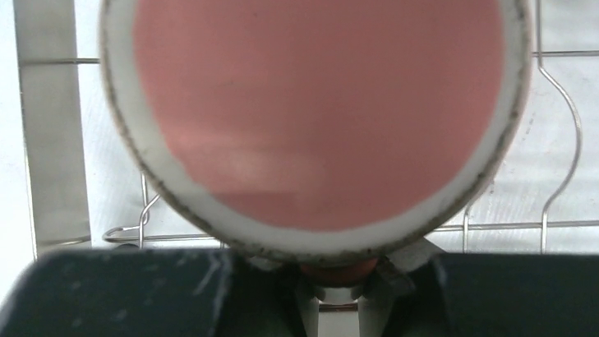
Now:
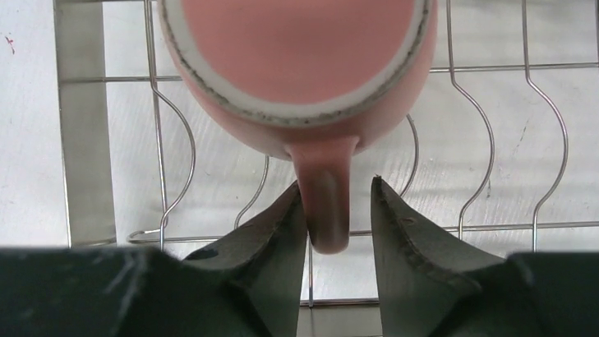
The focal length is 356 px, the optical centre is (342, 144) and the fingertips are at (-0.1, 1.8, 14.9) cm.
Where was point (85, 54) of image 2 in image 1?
[52, 32]
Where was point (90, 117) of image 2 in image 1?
[58, 101]
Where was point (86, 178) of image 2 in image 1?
[54, 170]
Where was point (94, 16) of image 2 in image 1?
out of view
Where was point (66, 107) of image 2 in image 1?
[28, 90]
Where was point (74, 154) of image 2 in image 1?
[38, 143]
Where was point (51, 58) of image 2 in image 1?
[10, 36]
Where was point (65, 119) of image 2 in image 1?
[27, 104]
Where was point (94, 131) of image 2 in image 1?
[63, 117]
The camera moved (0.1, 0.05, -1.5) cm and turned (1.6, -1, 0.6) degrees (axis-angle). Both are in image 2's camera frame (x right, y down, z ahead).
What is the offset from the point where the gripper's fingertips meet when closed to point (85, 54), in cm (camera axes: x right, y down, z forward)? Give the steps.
Same point in image 1: (52, 32)
Lens distortion: small
With the camera's turn undone = (52, 32) rotated by (-1.6, 1, -0.6) degrees = (63, 47)
Disparity in x = 63 - 85 = -22 px
Pixels from centre = 63 - 342 = -279 px
Depth = (focal length * move right - pixels from centre * move ahead) / disparity = (356 * 0.1 - (-279) * (-1.5)) / (-22) = (35.6 - 418.5) / (-22) = -382.9 / (-22) = 17.4 cm
Right of the camera ≈ -12.7 cm
Down from the camera ≈ -4.5 cm
Offset = (right, down, depth) - fingertips = (-12.7, -4.5, 17.4) - (-0.1, 1.8, 14.9) = (-12.6, -6.3, 2.5) cm
Would closing now pinch that exact spot? no
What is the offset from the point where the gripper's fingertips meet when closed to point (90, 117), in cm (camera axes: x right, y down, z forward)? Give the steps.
Same point in image 1: (58, 101)
Lens distortion: small
With the camera's turn undone = (58, 101) rotated by (-1.6, 1, -0.6) degrees = (68, 114)
Disparity in x = 68 - 90 = -22 px
Pixels from centre = 68 - 342 = -274 px
Depth = (focal length * move right - pixels from centre * move ahead) / disparity = (356 * 0.1 - (-274) * (-1.5)) / (-22) = (35.6 - 411) / (-22) = -375.4 / (-22) = 17.1 cm
Right of the camera ≈ -12.3 cm
Down from the camera ≈ -1.3 cm
Offset = (right, down, depth) - fingertips = (-12.3, -1.3, 17.1) - (-0.1, 1.8, 14.9) = (-12.2, -3.1, 2.2) cm
Would closing now pinch that exact spot? no
